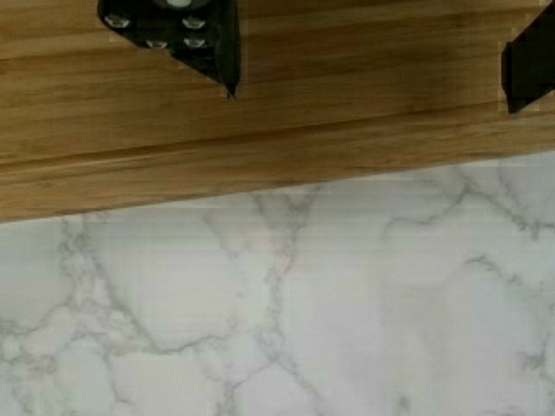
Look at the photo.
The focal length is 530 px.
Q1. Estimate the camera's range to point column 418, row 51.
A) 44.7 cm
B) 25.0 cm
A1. B

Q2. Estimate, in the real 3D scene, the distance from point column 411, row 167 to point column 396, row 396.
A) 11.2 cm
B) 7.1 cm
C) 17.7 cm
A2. A

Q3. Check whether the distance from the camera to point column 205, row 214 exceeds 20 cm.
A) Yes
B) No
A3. A

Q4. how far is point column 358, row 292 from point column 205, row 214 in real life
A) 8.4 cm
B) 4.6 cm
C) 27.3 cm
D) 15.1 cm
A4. A

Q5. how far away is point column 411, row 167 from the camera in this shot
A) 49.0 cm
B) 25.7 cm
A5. B

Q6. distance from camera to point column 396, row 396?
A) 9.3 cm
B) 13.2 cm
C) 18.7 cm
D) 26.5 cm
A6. D

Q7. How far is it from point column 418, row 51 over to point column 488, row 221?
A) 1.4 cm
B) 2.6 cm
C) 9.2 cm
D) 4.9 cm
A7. C

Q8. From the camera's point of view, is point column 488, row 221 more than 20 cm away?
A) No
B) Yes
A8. B

